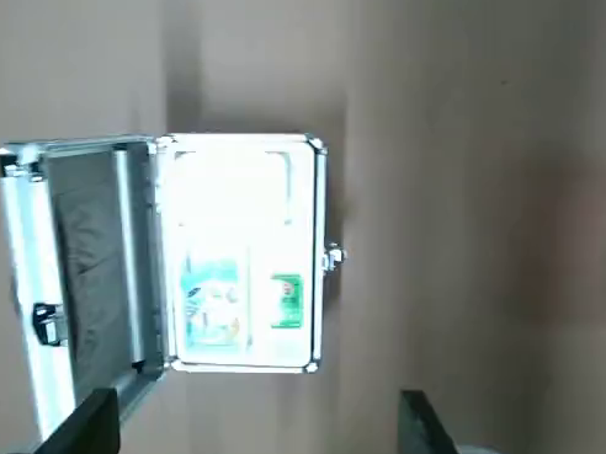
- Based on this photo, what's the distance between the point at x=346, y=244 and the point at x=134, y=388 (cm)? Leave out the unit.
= 29.7
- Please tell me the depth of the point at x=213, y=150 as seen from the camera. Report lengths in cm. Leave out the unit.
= 46.5
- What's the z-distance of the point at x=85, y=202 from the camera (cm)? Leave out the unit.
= 39.3
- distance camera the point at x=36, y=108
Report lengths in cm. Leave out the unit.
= 56.4
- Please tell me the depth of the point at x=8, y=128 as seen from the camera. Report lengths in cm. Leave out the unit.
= 56.8
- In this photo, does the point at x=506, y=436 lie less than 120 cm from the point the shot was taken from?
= yes
